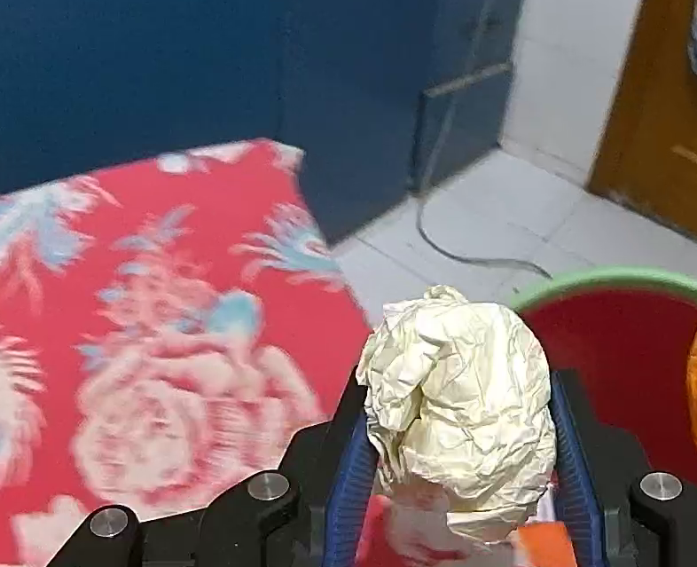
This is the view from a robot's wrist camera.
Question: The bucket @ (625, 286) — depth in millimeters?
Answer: 312

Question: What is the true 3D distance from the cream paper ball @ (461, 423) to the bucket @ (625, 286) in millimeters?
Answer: 264

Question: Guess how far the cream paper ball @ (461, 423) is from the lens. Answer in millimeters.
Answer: 97

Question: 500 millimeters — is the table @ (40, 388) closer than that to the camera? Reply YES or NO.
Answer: YES

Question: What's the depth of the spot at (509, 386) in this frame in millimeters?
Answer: 100

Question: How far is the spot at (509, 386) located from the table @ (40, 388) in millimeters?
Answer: 232

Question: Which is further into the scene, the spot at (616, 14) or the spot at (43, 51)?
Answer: spot at (616, 14)

